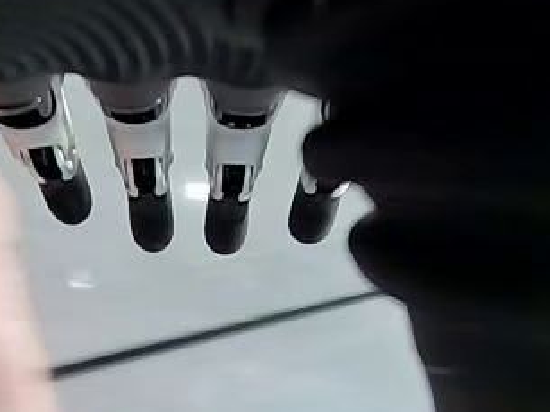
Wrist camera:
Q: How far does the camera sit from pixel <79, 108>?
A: That's 30 centimetres.
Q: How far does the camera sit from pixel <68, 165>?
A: That's 14 centimetres.
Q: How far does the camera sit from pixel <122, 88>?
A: That's 10 centimetres.
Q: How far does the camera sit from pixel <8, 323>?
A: That's 23 centimetres.
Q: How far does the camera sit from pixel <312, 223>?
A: That's 16 centimetres.
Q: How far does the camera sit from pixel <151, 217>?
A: That's 16 centimetres.
